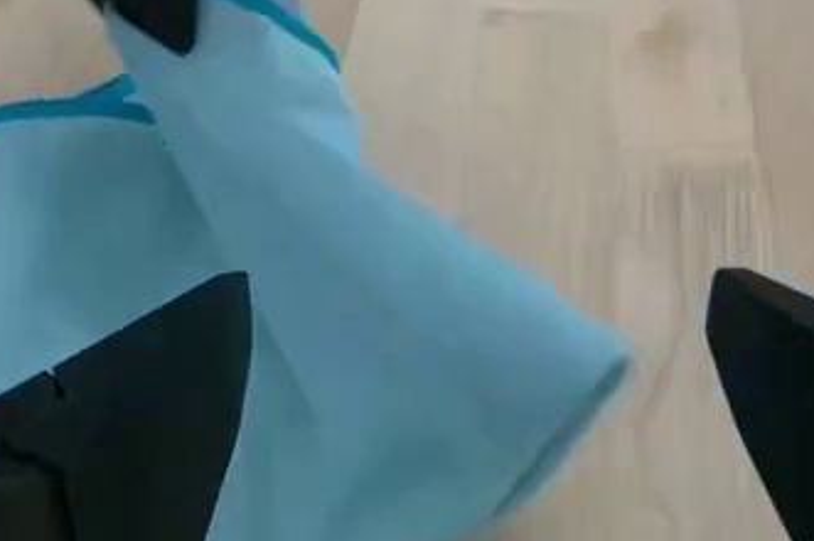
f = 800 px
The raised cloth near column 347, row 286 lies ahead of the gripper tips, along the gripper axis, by 2.4 inches.
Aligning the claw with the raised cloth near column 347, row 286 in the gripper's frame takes 0.9 inches to the left and 1.2 inches down.
